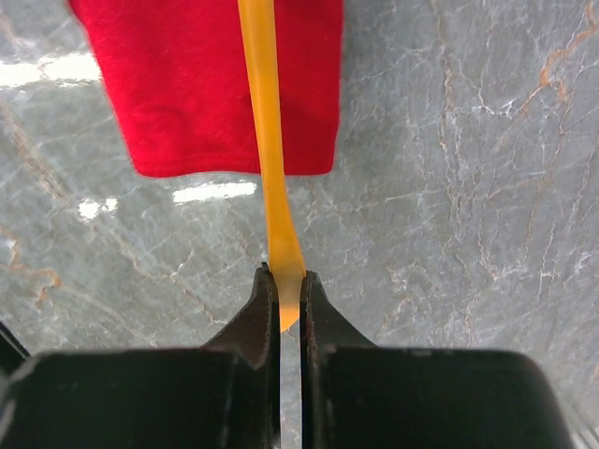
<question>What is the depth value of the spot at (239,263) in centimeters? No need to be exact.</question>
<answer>22 cm</answer>
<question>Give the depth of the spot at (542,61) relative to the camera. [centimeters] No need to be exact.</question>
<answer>17 cm</answer>
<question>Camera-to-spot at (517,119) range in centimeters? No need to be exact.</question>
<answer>19 cm</answer>
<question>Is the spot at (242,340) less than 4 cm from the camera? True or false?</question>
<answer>false</answer>
